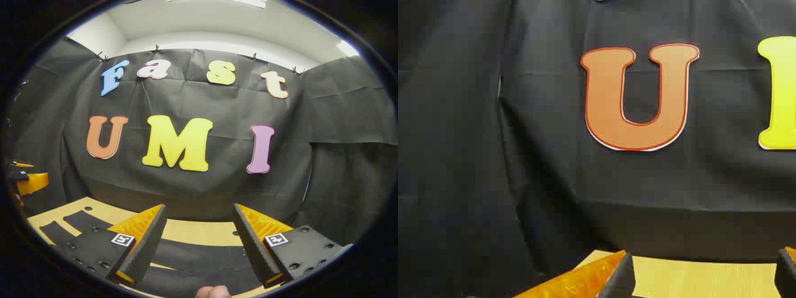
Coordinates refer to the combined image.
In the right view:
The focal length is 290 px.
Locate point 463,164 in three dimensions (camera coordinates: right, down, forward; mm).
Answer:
(-406, 53, 786)

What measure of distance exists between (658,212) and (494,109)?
0.589 meters

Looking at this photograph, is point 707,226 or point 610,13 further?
point 610,13

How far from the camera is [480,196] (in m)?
0.810

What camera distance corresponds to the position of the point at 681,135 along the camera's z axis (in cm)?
65.1

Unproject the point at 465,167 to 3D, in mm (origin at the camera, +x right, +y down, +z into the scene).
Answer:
(-402, 61, 790)

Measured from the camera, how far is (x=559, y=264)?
874mm

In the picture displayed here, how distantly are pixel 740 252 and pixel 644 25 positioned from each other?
2.350 feet

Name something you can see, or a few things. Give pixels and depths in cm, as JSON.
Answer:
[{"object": "wooden table", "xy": [712, 283], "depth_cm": 54.3}]

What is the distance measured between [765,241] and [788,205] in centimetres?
11.8

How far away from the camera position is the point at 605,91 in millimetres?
737

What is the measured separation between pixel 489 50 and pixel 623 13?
17.12 inches

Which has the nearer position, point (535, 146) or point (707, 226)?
point (707, 226)

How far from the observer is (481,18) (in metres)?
0.777

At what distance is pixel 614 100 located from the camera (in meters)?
0.726

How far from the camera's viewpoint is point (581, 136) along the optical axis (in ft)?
2.539

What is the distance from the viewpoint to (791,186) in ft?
1.762

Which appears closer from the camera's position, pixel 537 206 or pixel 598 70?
pixel 598 70
